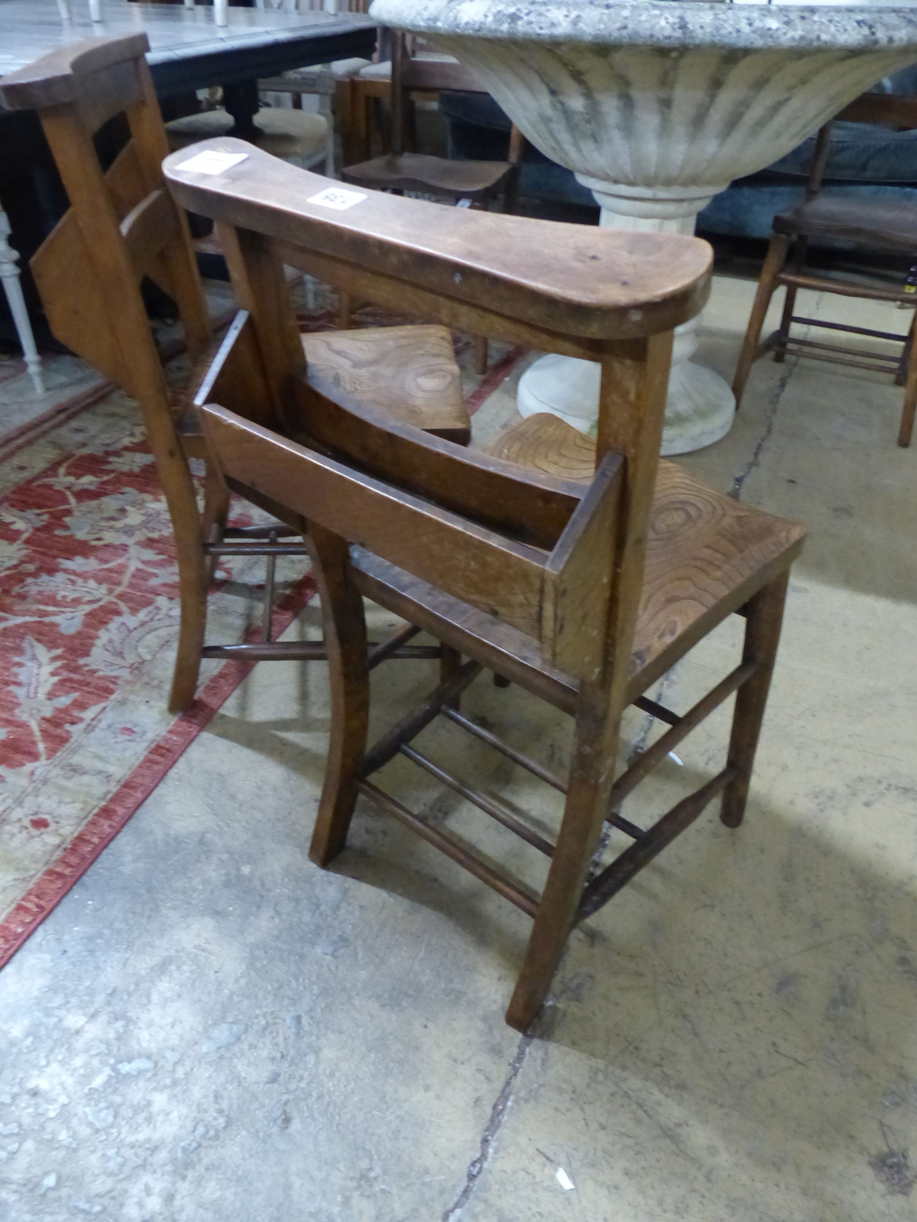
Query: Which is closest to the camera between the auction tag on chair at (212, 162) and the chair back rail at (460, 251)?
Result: The chair back rail sits closer.
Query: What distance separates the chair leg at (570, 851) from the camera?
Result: It's 99.8 centimeters away.
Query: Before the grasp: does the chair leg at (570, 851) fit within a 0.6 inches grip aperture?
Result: no
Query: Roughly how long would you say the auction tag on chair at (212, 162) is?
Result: Around 5.6 centimeters, longest side.
